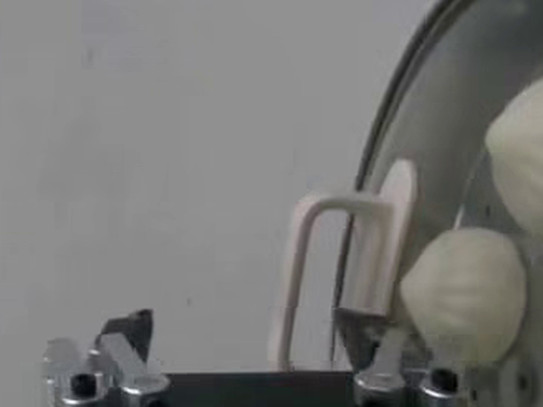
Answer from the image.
how far away is the point at (194,225) from the camera in this shot
(in cm) A rough figure will do.
Answer: 54
what depth is the point at (144,98) at
(in cm) A rough figure will do.
Answer: 53
The point at (232,176) and the point at (490,247): which is further from the camera?
Answer: point at (232,176)
I'd like the distance from the camera to the point at (88,2). (in cm) A rough figure will do.
Answer: 52
